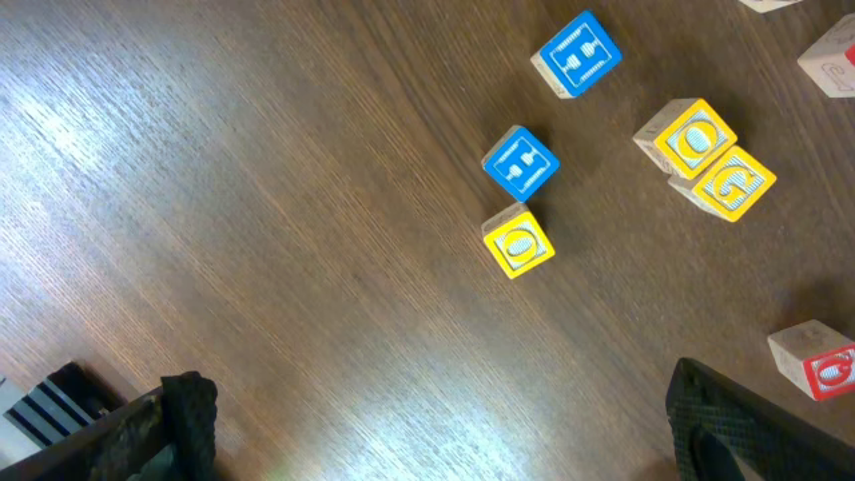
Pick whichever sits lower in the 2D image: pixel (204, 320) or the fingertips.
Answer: the fingertips
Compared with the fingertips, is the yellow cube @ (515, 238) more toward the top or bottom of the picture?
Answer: top
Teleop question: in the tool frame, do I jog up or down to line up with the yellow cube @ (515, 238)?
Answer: down
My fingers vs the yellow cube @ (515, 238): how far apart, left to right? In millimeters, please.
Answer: 49 mm to the right
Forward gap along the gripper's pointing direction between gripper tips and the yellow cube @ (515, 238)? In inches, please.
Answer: 5.9 in
